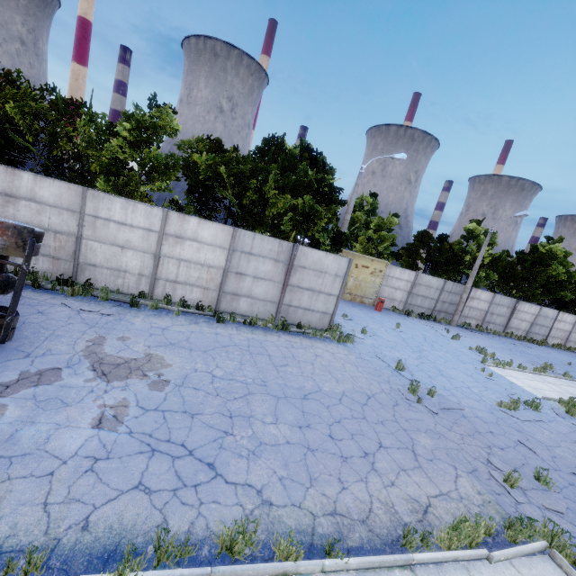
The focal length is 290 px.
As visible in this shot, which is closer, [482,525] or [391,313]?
[482,525]

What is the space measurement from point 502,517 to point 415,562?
9.05 ft

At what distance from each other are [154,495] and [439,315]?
2718 cm

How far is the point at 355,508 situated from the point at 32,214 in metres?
13.3

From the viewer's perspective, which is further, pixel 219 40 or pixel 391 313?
pixel 219 40

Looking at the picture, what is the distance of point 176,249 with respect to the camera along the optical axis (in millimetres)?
11711

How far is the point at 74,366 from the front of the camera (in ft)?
21.7

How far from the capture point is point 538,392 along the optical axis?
14062mm

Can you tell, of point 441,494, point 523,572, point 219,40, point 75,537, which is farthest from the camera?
point 219,40

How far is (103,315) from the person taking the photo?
9453mm

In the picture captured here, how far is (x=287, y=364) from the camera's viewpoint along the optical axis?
31.6ft

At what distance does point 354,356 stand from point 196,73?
89679 millimetres

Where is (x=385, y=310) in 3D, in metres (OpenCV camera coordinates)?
(8.15, 1.91, 24.03)

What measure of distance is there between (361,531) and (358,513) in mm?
311

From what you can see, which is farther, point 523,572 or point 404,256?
point 404,256

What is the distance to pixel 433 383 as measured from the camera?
37.7 feet

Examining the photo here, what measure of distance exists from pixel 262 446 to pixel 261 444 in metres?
0.07

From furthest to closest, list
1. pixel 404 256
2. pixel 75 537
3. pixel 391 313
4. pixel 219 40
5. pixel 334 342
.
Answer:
pixel 219 40 > pixel 404 256 > pixel 391 313 > pixel 334 342 > pixel 75 537

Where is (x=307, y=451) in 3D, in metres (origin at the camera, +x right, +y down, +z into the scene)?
(0.41, 3.43, 6.04)

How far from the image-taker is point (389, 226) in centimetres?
3100

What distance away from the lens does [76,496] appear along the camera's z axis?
158 inches

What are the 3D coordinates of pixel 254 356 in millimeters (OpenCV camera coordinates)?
(-1116, 2277, 9523)

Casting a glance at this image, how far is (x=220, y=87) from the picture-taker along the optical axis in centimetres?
7500
